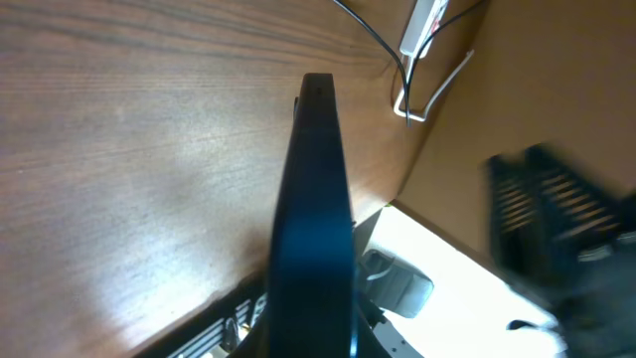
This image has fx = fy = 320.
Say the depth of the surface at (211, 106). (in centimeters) It's roughly 25.8 centimeters from the lens.
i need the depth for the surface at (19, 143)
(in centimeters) It's roughly 17.1 centimeters from the lens.
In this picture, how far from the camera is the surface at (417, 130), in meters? The surface at (417, 130) sits about 0.775 meters away.
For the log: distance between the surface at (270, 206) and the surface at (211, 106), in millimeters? My estimate is 177 millimeters.
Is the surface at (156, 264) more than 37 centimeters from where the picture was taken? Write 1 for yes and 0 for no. 0
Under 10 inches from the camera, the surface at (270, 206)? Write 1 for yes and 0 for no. 0
